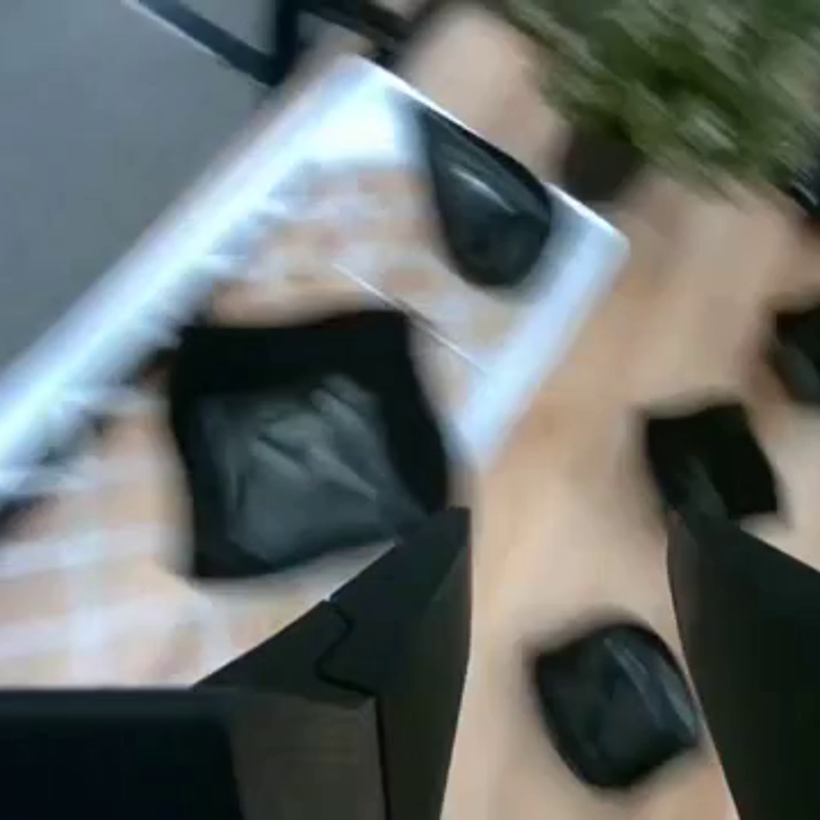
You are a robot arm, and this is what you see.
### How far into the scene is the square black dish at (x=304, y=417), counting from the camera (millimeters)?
245 mm

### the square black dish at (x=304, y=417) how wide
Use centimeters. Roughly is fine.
8 cm

